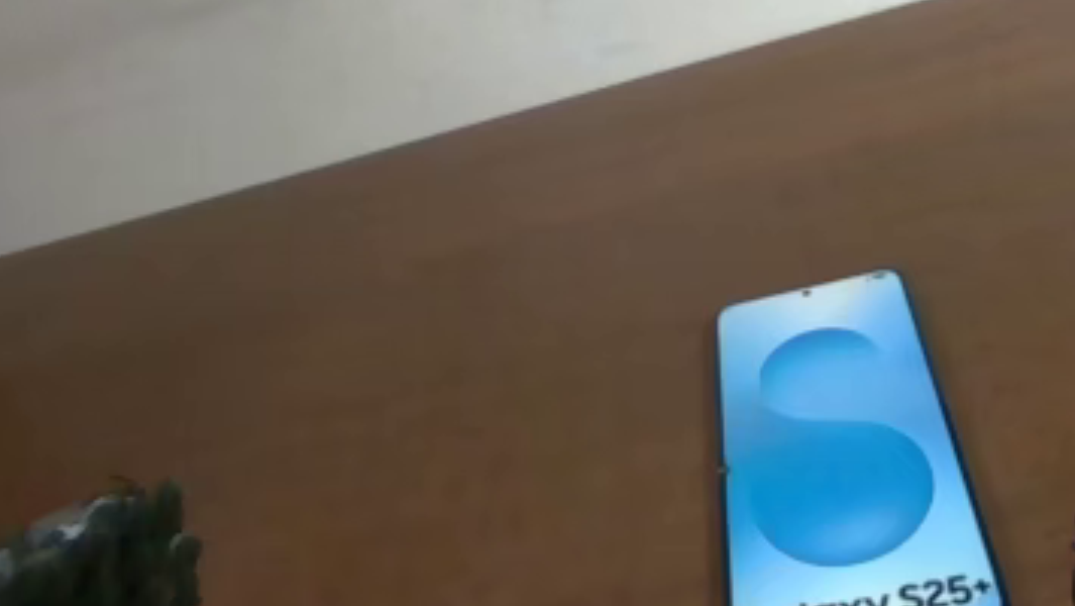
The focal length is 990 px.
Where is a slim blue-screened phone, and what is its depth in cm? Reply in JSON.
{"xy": [867, 580], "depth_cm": 27.3}
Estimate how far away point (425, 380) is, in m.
0.423
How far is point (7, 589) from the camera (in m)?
0.070
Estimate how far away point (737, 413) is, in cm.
34.5
